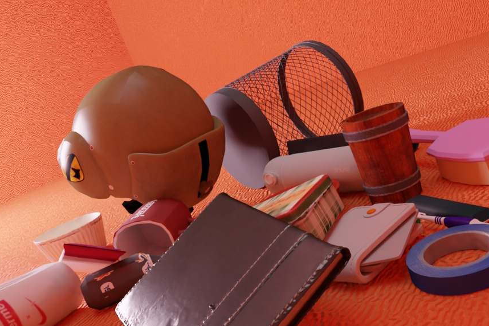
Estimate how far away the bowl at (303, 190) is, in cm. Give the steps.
Endpoints: (261, 205), (330, 178)
True size ≈ 10.0 cm
Apparent size = √((330 - 261)² + (205 - 178)²) = 74 px
Focal length ≈ 520 px
Depth = focal length · true size / apparent size = 520 · 10.0 / 74 = 70.3 cm
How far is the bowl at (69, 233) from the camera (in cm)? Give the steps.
Endpoints: (33, 243), (103, 223)
True size ≈ 12.5 cm
Apparent size = √((103 - 33)² + (243 - 223)²) = 73 px
Depth = focal length · true size / apparent size = 520 · 12.5 / 73 = 89.0 cm
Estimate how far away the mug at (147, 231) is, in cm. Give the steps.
Endpoints: (180, 201), (127, 256)
True size ≈ 10.5 cm
Apparent size = √((180 - 127)² + (256 - 201)²) = 76 px
Depth = focal length · true size / apparent size = 520 · 10.5 / 76 = 71.8 cm
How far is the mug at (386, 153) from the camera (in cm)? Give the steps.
Endpoints: (370, 108), (399, 203)
True size ≈ 12.5 cm
Apparent size = √((399 - 370)² + (203 - 108)²) = 99 px
Depth = focal length · true size / apparent size = 520 · 12.5 / 99 = 65.7 cm
